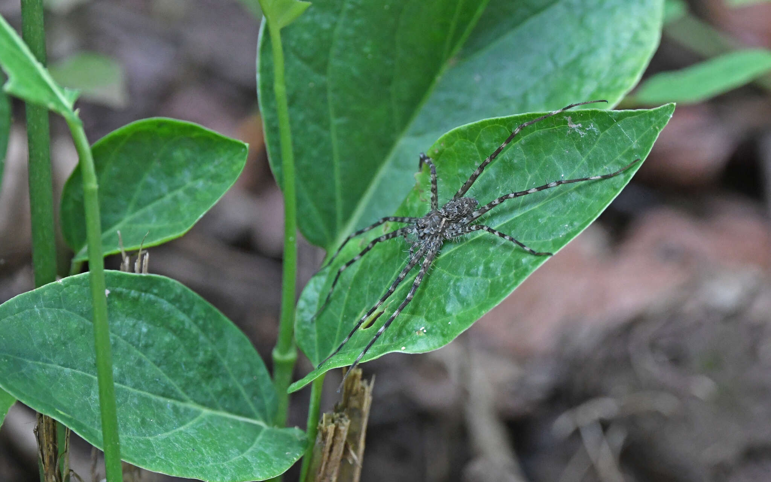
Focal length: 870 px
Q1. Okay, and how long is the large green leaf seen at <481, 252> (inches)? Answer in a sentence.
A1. I make the large green leaf seen at <481, 252> about 3.1 in.

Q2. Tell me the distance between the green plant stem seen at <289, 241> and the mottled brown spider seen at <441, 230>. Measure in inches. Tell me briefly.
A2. Looks like 1.5 in.

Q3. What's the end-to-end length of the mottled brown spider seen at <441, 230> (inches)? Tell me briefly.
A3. About 3.0 in.

